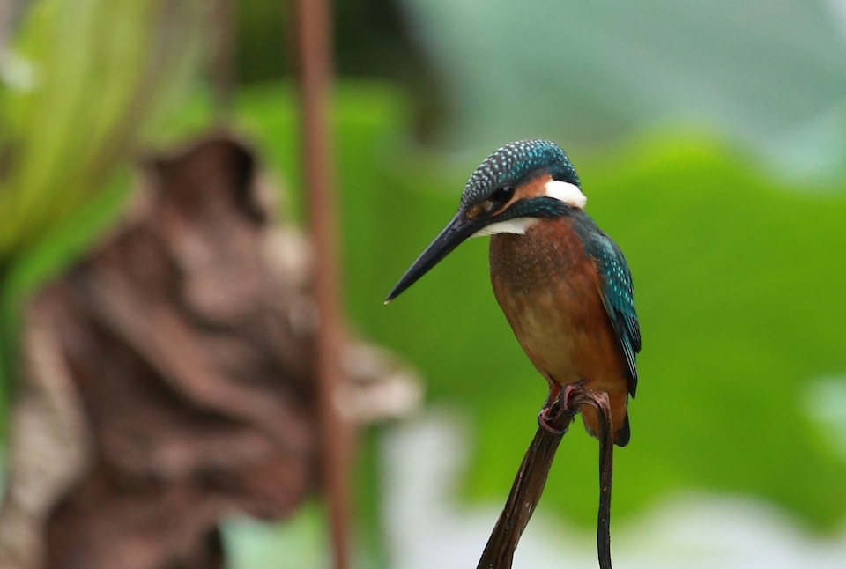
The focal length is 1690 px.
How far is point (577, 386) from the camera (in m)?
0.53
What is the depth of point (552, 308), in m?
0.50
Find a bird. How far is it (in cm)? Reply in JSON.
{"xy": [549, 277], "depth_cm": 50.2}
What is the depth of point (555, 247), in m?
0.50
